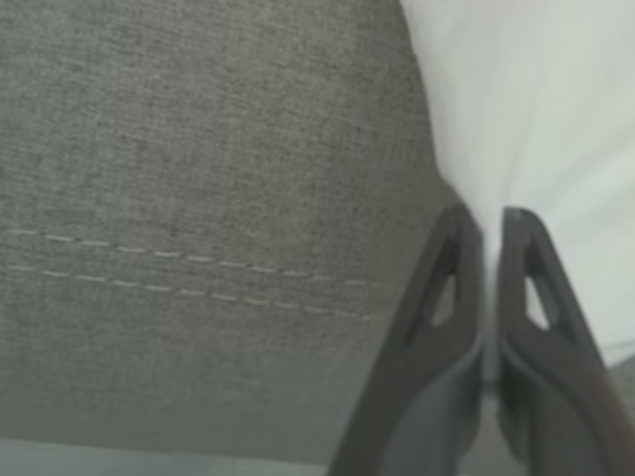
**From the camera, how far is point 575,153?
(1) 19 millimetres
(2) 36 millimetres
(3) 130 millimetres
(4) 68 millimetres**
3

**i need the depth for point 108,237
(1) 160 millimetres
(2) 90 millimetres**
1

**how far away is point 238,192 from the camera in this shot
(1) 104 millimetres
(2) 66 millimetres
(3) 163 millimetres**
3

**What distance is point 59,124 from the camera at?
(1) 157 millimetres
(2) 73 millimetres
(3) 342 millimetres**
1

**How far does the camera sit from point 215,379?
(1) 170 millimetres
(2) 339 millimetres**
1

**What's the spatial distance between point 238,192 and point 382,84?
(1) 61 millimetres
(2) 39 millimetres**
2

